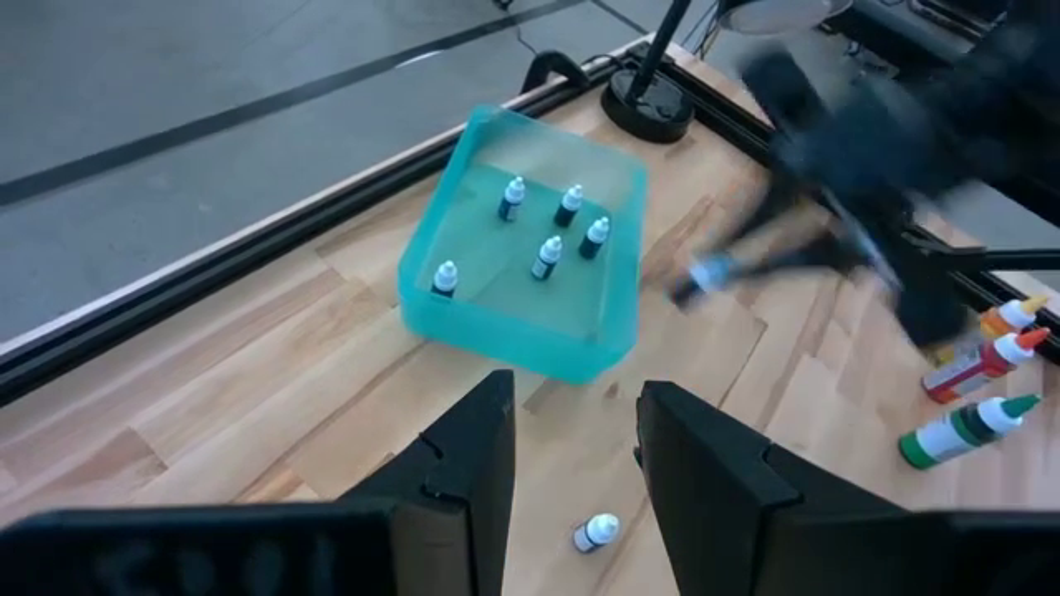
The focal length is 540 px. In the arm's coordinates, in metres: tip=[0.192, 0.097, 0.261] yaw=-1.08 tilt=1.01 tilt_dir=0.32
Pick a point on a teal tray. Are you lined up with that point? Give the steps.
Teal tray: at (529, 272)
Spot straight below the gripper: (434, 593)
Offset right in the picture ≈ 0.052 m
Offset up in the picture ≈ 0.246 m
Picture right, in the arm's axes = (cos(yaw), sin(yaw)) = (cos(-1.08), sin(-1.08)) = (0.471, -0.882)
Picture up, in the arm's axes = (-sin(yaw), cos(yaw)) = (0.882, 0.471)
Move = offset right · picture right + offset up · picture up = 0.052 · (0.471, -0.882) + 0.246 · (0.882, 0.471) = (0.241, 0.070) m
Target = tip + move = (0.192, 0.097) + (0.241, 0.070) = (0.433, 0.167) m
Length of the move = √(0.241² + 0.070²) = 0.251 m
Lined up (within 0.02 m)? 0.251 ≥ 0.02, so no
